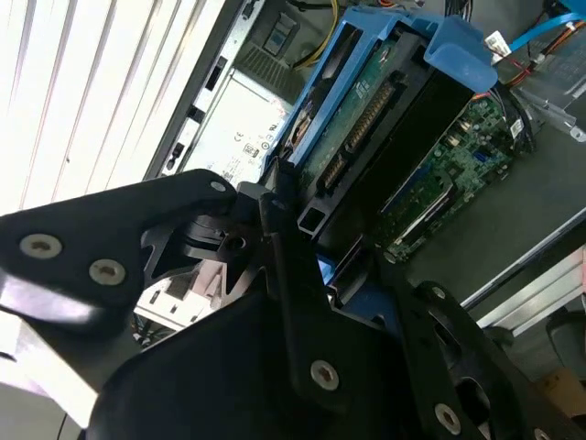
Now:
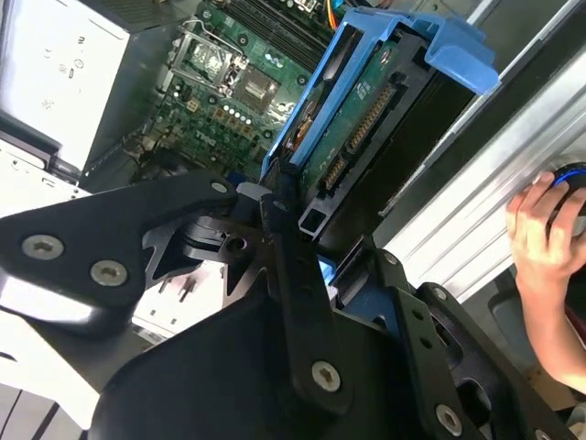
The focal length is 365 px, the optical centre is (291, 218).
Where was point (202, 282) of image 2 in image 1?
hidden
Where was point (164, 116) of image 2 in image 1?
hidden
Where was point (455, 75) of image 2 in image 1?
moved
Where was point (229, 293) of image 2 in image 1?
on the gripper
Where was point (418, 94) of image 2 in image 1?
moved
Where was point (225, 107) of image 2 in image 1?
hidden
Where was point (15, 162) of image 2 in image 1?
hidden
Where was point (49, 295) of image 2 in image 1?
on the gripper
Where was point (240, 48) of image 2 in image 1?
hidden
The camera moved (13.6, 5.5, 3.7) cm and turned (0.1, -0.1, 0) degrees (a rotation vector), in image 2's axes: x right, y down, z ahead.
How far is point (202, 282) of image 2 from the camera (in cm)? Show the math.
In image 1: hidden, so can't triangulate
Estimated depth: about 59.5 cm
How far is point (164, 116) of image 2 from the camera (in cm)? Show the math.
In image 1: hidden, so can't triangulate
Estimated depth: about 42.9 cm
